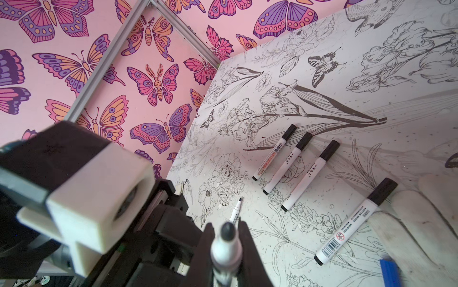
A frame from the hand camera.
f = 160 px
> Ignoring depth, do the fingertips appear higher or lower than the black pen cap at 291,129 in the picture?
lower
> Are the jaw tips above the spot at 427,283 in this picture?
yes
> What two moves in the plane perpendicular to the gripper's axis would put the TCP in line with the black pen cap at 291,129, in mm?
136 millimetres to the right, 41 millimetres down
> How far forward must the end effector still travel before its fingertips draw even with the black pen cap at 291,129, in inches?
9.7 inches
